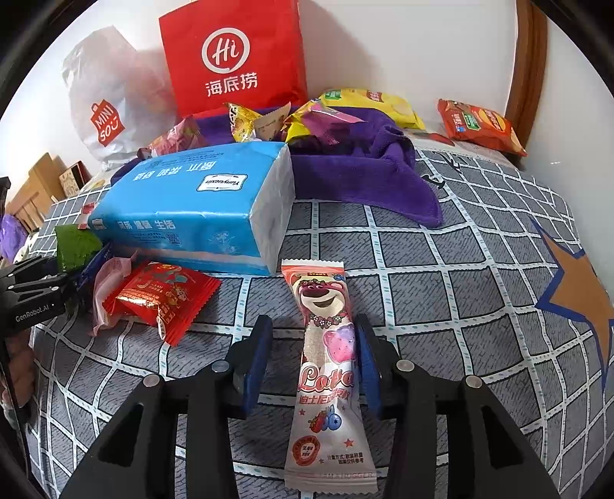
(1) Tell me how far it is between point (307, 357) and point (466, 143).
A) 1483 mm B) 804 mm C) 436 mm D) 2735 mm
Solution: C) 436 mm
(2) From the camera's viewpoint, is point (466, 143) closer in than point (315, 250)?
A) No B) Yes
Solution: A) No
(3) Kindly provide the distance between point (315, 250) and point (411, 294).
A) 10 mm B) 69 mm C) 36 mm D) 19 mm
Solution: B) 69 mm
(4) How far does point (276, 205) sit from point (193, 255)?
A) 27 mm B) 61 mm C) 41 mm D) 93 mm
Solution: B) 61 mm
(5) Given point (330, 237) and point (411, 294), return the one farther from the camera.
A) point (411, 294) B) point (330, 237)
Solution: B) point (330, 237)
(6) Let me know the depth of point (193, 255).
A) 78 mm B) 237 mm C) 136 mm D) 45 mm
Solution: C) 136 mm
(7) What's the z-distance of point (307, 357) from the camera?
A) 161 mm B) 276 mm C) 94 mm D) 471 mm
Solution: C) 94 mm
